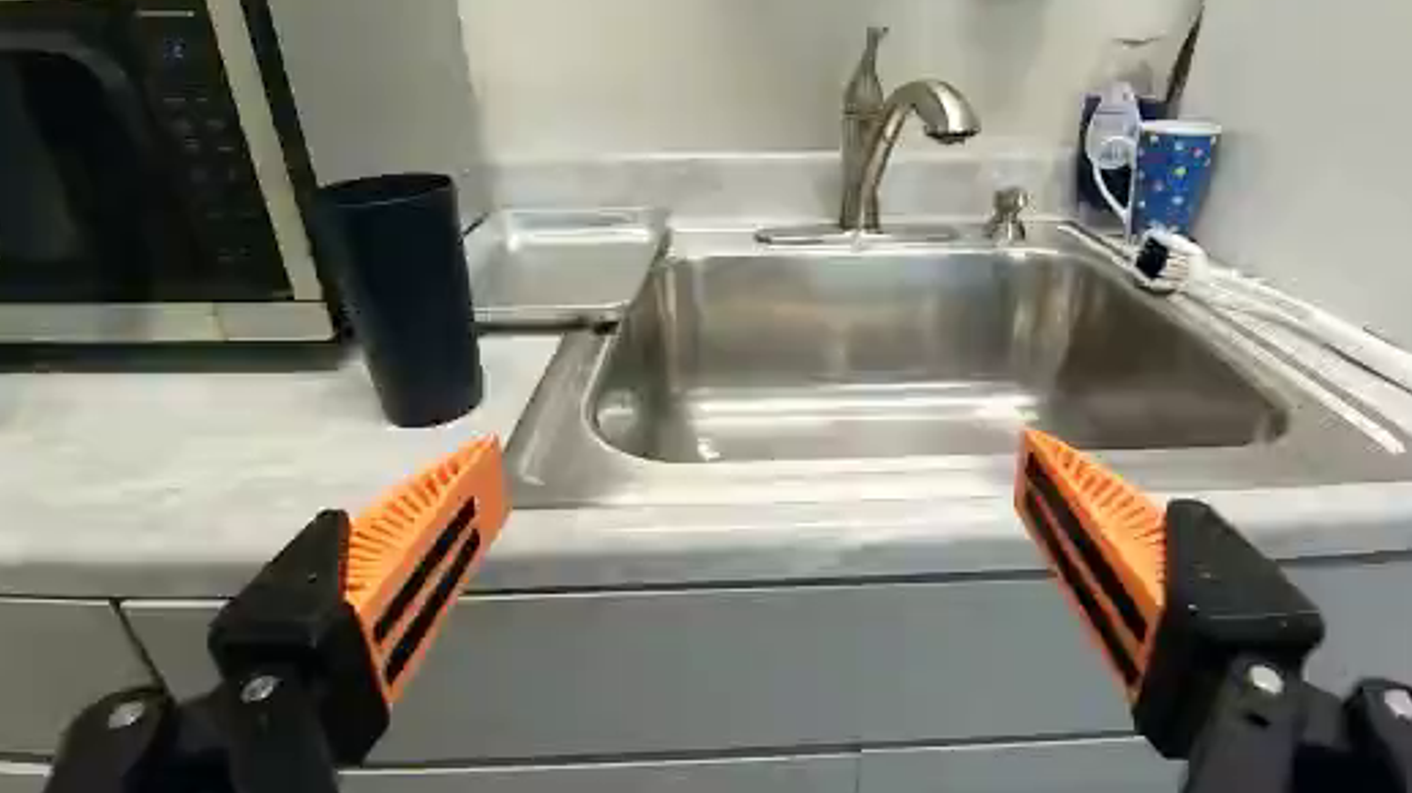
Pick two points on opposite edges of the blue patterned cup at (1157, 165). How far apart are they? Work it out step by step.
Physical size: about 12.8 cm
Edges: (1143, 230), (1168, 121)
Size in pixels = sqrt((1168 - 1143)^2 + (230 - 121)^2) = 112 px
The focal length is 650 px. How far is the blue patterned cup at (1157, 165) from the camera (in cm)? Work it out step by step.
Depth = focal length * physical size / size in pixels = 650 * 12.8 / 112 = 74.3 cm
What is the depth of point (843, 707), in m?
0.431
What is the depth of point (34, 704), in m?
0.409
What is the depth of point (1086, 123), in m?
0.869
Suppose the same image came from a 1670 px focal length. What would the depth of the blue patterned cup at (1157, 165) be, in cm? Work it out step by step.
Depth = focal length * physical size / size in pixels = 1670 * 12.8 / 112 = 190.9 cm
